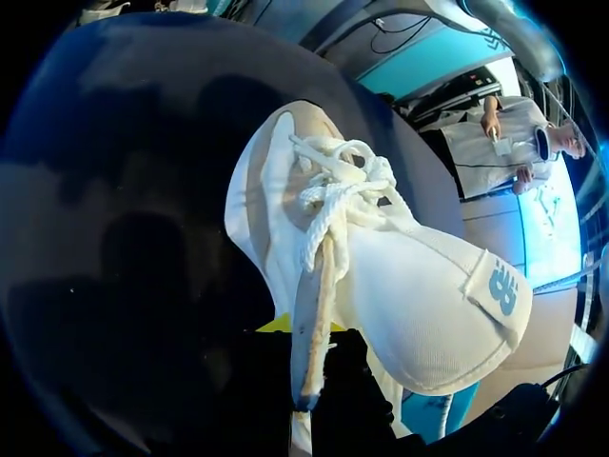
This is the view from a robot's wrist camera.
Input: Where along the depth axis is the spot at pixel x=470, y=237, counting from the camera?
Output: 139.4 centimeters
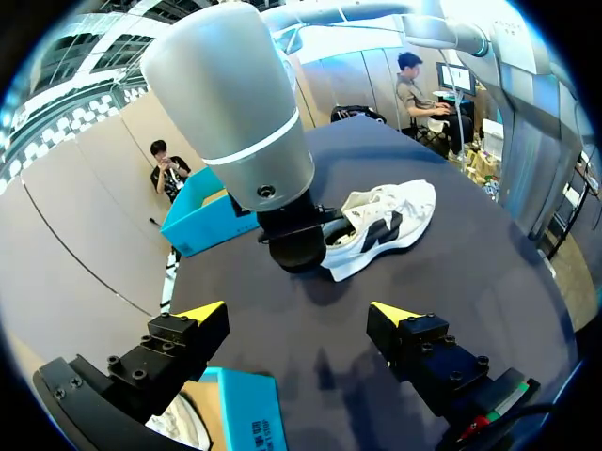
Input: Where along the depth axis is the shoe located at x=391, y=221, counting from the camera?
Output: 32.8 centimeters
